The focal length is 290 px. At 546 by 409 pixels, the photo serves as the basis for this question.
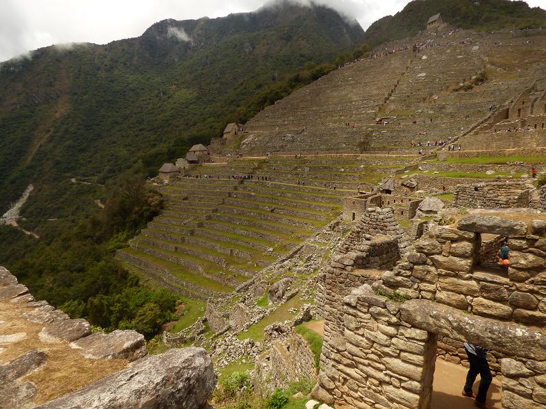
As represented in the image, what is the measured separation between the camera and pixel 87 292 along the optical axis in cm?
2377

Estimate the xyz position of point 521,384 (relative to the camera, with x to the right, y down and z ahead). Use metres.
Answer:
(2.07, 1.50, 2.43)

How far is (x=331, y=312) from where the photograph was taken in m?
5.20

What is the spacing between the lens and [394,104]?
3719 cm

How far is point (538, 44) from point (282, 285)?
174 feet

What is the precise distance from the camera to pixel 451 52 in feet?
153

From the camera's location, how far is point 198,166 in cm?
4562

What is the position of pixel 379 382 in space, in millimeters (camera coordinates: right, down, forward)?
(1163, 1937, 3180)

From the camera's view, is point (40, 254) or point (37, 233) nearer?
point (40, 254)

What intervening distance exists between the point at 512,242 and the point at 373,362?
1.86 meters

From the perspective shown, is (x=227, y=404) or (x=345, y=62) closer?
(x=227, y=404)

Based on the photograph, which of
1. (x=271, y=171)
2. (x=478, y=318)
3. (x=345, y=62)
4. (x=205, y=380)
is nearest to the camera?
(x=205, y=380)

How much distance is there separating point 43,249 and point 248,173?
29.7 metres

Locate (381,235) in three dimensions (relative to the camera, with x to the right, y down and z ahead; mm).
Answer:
(2067, 593, 5578)

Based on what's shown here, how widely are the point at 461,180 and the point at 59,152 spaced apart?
292 ft

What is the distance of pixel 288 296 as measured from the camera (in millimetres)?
11750

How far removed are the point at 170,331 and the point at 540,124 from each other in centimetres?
2562

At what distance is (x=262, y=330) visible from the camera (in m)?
10.4

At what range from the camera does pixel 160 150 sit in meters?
56.3

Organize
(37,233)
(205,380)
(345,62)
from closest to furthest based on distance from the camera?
(205,380) → (37,233) → (345,62)

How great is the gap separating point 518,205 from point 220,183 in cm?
2994

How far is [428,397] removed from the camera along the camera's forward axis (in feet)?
10.6
